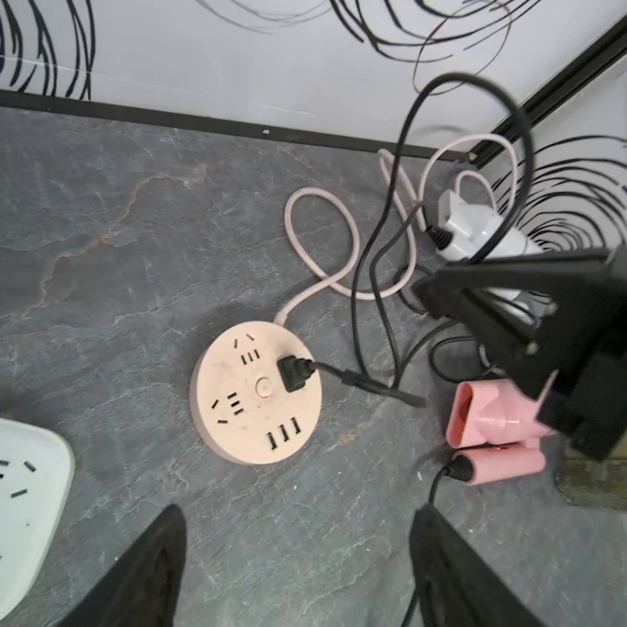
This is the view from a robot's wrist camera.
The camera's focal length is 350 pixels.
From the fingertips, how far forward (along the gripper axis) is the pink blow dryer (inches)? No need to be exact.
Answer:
9 inches
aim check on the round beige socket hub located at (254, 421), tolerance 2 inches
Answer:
nope
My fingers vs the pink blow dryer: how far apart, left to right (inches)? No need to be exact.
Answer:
right: 8 inches
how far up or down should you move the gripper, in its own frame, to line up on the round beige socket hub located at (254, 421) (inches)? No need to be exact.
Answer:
down: 4 inches
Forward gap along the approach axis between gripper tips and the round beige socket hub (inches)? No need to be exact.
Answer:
6 inches
